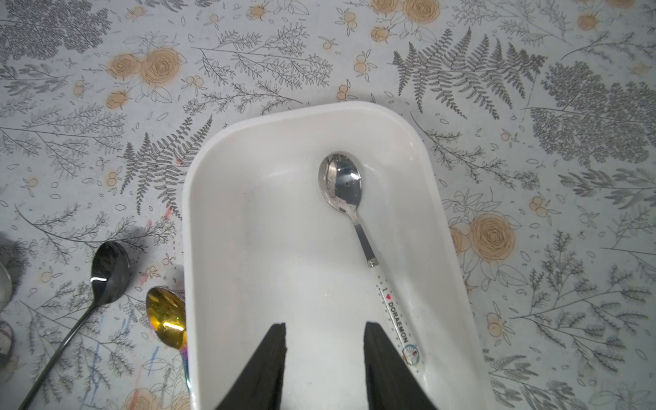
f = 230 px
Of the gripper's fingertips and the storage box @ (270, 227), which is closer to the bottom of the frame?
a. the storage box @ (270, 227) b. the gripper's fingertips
b. the gripper's fingertips
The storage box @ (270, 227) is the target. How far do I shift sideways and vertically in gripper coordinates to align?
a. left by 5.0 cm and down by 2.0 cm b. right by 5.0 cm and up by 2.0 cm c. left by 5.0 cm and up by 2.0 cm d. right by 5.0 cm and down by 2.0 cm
a. left by 5.0 cm and down by 2.0 cm
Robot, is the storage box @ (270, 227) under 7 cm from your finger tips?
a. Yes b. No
b. No
